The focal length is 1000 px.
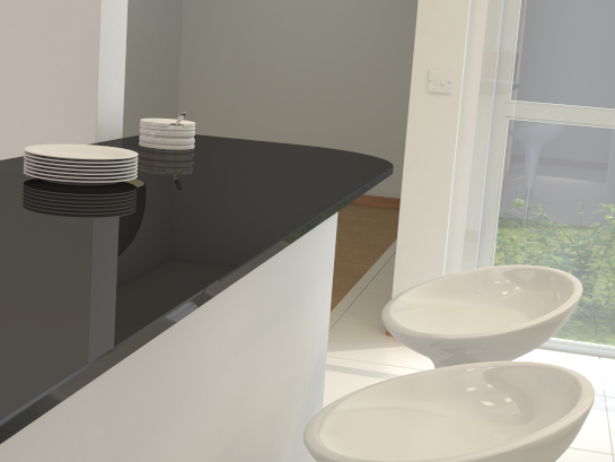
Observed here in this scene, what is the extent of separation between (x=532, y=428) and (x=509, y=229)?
3.68 metres

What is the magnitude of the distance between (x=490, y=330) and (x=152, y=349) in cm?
113

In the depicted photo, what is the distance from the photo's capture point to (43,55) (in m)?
2.50

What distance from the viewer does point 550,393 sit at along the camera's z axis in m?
1.63

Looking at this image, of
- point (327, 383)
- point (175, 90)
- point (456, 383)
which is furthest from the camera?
point (175, 90)

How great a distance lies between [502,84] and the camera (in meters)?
5.07

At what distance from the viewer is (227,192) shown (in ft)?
6.15

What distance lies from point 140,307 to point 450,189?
413 centimetres

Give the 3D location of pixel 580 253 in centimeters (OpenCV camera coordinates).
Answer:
(141, 12, 513)

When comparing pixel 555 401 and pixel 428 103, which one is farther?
pixel 428 103

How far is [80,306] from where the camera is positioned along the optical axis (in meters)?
1.05

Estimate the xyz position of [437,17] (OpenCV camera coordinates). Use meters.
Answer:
(0.65, -1.06, 4.95)

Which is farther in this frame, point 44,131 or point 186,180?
point 44,131

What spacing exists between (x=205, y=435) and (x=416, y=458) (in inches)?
13.1

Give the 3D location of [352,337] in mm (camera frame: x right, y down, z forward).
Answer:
(236, 552, 5212)

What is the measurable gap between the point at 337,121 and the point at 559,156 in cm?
453

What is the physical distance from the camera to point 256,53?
31.3ft

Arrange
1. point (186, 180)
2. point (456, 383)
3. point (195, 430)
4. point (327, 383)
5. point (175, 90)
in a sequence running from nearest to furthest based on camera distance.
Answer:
point (195, 430), point (456, 383), point (186, 180), point (327, 383), point (175, 90)

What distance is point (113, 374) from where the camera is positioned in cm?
120

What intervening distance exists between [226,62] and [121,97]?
23.3 ft

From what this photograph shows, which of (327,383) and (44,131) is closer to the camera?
(44,131)

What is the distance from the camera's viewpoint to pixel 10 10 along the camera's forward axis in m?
2.50

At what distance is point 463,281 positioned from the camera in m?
2.47
